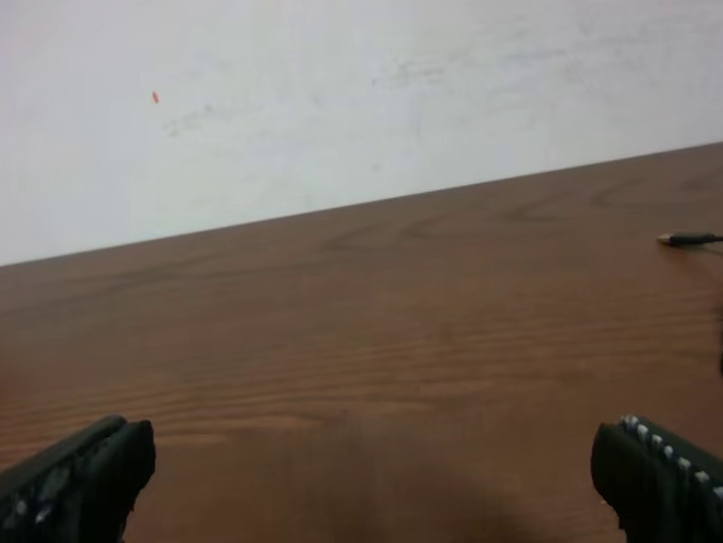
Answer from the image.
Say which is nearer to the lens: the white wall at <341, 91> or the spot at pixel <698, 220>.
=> the spot at pixel <698, 220>
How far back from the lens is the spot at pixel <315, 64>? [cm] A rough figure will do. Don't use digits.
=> fifty-four centimetres
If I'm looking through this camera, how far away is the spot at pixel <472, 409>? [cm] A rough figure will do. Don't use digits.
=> thirty-one centimetres
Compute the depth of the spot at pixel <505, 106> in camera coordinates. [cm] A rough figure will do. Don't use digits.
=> fifty-seven centimetres
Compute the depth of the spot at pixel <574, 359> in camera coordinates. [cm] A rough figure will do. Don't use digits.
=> thirty-three centimetres
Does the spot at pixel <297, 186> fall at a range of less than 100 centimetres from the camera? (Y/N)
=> Y
